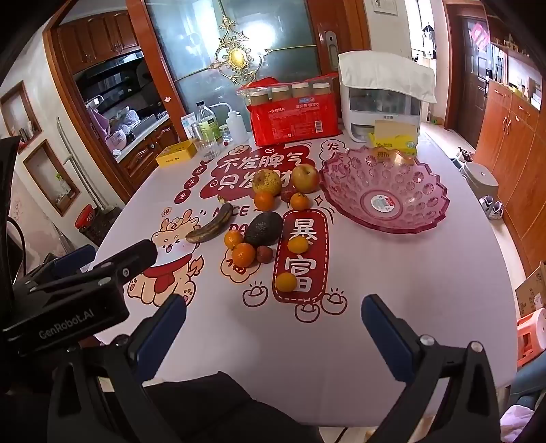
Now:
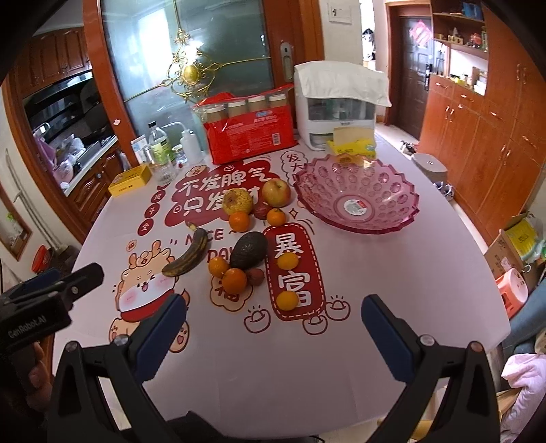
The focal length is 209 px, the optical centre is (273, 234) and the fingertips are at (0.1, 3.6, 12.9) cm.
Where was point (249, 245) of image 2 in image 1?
[263, 223]
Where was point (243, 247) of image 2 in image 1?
[257, 224]
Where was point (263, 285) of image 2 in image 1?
[270, 264]
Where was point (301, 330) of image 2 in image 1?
[293, 314]
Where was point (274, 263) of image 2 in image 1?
[285, 245]
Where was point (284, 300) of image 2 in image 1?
[282, 281]
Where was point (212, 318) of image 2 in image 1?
[217, 285]
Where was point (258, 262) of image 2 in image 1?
[270, 242]
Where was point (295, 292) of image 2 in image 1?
[296, 276]
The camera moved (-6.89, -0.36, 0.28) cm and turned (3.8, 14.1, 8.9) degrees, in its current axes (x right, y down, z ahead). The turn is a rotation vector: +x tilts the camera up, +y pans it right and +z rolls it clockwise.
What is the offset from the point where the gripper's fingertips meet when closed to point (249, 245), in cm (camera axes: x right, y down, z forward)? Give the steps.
Same point in image 1: (263, 223)
Lens distortion: small
Corrected for the turn = (263, 223) rotated by (-3.8, -14.1, -8.9) degrees = (209, 243)
Disparity in x = 209 - 249 = -40 px
Pixels from centre = 209 - 273 = -64 px
Depth = (focal length · move right - pixels from centre · move ahead) / disparity = (209 · (-6.89) - (-64) · 0.28) / (-40) = (-1440.01 - (-17.92)) / (-40) = -1422.09 / (-40) = 35.6 cm
Right of the camera = (x - centre x) · depth / focal length = (249 - 273) · 35.6 / 209 = -4.1 cm
Down from the camera = (y - centre y) · depth / focal length = (245 - 234) · 35.6 / 209 = 1.9 cm
Offset = (right, down, depth) - fingertips = (-4.1, 1.9, 35.6) - (0.1, 3.6, 12.9) = (-4.2, -1.7, 22.7) cm
Between the fingers? no
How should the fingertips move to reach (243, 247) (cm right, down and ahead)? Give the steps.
Same point in image 1: (257, 224)
Lens distortion: small
Corrected for the turn = (257, 224) rotated by (-3.8, -14.1, -8.9) degrees = (203, 245)
Disparity in x = 203 - 243 = -40 px
Pixels from centre = 203 - 273 = -70 px
Depth = (focal length · move right - pixels from centre · move ahead) / disparity = (209 · (-6.89) - (-70) · 0.28) / (-40) = (-1440.01 - (-19.6)) / (-40) = -1420.41 / (-40) = 35.5 cm
Right of the camera ≈ -5.3 cm
Down from the camera ≈ 2.1 cm
Offset = (right, down, depth) - fingertips = (-5.3, 2.1, 35.5) - (0.1, 3.6, 12.9) = (-5.4, -1.5, 22.6) cm
Between the fingers? no
